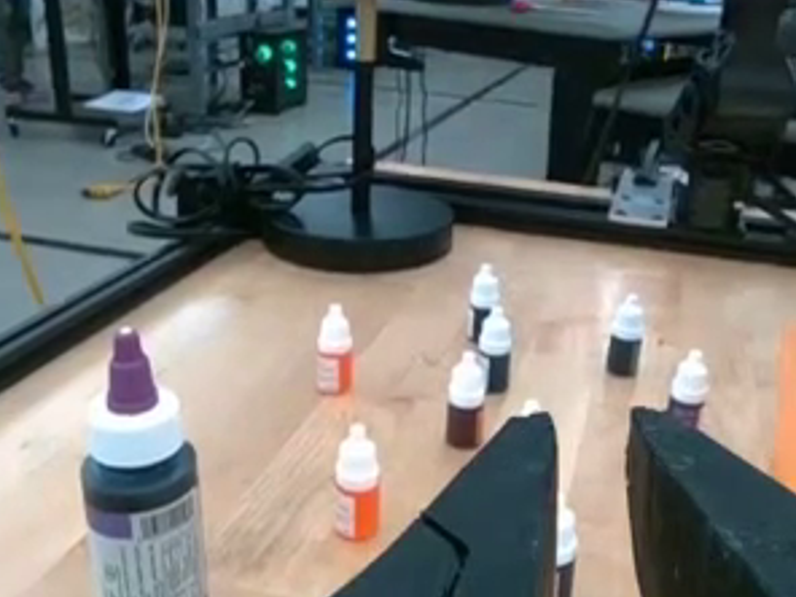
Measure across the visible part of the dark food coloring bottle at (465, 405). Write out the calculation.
Real size ≈ 4.8 cm
Edge pixels: (462, 448), (470, 354)
Size in pixels = √((470 - 462)² + (448 - 354)²) = 94 px
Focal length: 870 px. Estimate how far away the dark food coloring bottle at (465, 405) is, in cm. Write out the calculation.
Distance from the camera = focal length · real size / size in pixels = 870 · 4.8 / 94 = 44.4 cm
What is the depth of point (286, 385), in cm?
48.3
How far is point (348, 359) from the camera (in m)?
0.479
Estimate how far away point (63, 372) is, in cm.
47.8
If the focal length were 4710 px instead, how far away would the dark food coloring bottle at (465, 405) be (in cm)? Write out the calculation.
Distance from the camera = focal length · real size / size in pixels = 4710 · 4.8 / 94 = 240.5 cm
